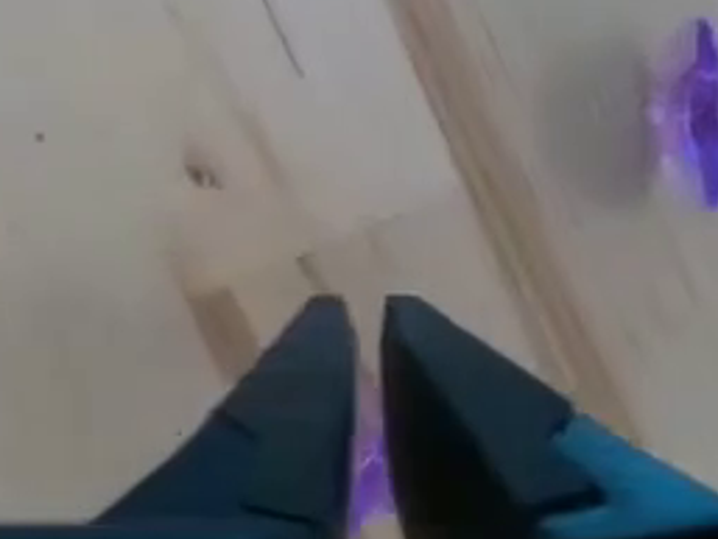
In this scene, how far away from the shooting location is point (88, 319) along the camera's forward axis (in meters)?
0.135

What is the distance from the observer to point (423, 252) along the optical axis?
0.132 metres

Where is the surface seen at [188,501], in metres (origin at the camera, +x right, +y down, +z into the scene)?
(-0.011, 0.015, 0.062)

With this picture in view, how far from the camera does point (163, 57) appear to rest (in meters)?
0.127

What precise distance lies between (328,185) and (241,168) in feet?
0.042

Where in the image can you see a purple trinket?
[361, 473]

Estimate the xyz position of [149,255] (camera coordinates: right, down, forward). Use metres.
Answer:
(-0.031, -0.002, 0.133)

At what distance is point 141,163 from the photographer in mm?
130

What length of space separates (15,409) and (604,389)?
0.088 meters

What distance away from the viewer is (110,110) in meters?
0.129

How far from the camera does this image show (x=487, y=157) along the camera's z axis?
12.9 centimetres

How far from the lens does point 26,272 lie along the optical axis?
0.440 feet

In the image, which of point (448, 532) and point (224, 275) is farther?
point (224, 275)

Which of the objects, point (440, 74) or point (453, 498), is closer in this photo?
point (453, 498)

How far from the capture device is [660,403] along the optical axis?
136 mm

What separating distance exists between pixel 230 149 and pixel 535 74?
0.044 metres

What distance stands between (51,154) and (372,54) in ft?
0.162
